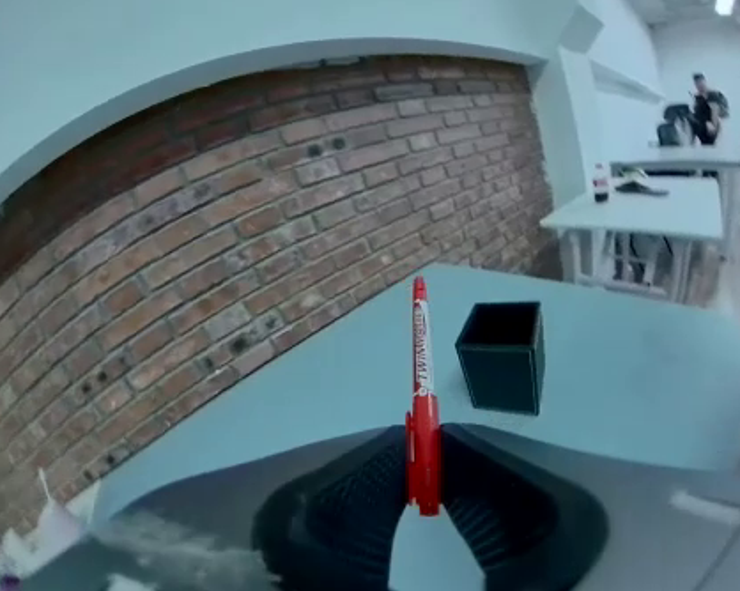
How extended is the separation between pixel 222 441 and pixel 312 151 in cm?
65.9

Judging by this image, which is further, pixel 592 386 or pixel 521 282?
pixel 521 282

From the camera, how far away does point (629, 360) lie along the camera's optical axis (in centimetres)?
25.2

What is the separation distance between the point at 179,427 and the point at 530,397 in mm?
723

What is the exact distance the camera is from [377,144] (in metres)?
0.674

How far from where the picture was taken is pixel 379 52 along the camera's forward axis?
1.819 ft

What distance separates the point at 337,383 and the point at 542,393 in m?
0.343

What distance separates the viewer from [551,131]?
0.930 metres

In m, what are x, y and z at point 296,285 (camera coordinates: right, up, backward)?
(-0.181, 0.023, -0.657)

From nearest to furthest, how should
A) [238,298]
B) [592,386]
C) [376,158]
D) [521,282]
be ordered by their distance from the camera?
[592,386], [521,282], [238,298], [376,158]

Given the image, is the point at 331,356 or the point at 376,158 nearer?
the point at 331,356

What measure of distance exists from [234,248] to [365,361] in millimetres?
382

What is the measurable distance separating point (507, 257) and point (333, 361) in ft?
2.764

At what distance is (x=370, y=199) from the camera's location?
0.700 meters

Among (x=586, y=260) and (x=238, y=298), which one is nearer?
(x=238, y=298)

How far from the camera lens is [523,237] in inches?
40.87

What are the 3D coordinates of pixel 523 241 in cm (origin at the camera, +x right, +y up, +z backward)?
(66.9, 24.0, -104.4)

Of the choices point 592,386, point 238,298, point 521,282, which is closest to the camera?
point 592,386

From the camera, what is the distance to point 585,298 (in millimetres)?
391

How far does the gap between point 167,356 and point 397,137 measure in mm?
810

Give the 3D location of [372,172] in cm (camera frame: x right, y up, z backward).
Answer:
(0.1, 33.2, -68.6)

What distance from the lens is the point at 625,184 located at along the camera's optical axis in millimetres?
758

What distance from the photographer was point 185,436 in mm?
511
